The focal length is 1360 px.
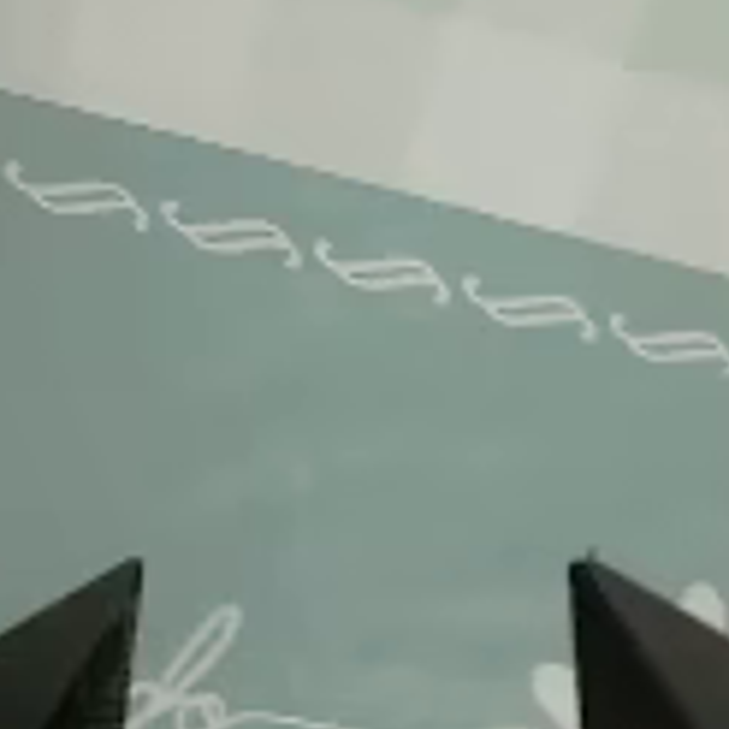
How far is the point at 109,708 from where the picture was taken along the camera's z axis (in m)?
0.18

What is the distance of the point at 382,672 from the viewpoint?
0.34m

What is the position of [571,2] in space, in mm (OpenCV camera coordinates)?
(46, -80, 299)

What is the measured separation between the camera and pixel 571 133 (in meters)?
0.31

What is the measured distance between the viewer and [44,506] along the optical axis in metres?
0.32

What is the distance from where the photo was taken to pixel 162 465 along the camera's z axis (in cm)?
32.1

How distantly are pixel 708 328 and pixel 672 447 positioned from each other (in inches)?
1.19

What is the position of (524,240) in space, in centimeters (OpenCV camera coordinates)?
(3.7, -2.9, 31.3)

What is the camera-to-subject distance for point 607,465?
0.33 meters

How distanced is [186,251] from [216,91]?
1.44 inches

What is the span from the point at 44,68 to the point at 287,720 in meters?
0.17

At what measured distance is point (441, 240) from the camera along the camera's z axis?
0.31 m

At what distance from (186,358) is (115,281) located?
0.079ft

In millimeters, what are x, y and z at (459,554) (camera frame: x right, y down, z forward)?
(23, 46, 332)

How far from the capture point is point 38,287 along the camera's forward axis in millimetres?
308

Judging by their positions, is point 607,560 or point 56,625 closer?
point 56,625

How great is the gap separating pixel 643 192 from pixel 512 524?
8.5 cm

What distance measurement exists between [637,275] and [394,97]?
7.0cm

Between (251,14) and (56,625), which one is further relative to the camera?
(251,14)

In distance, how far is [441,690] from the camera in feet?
1.12
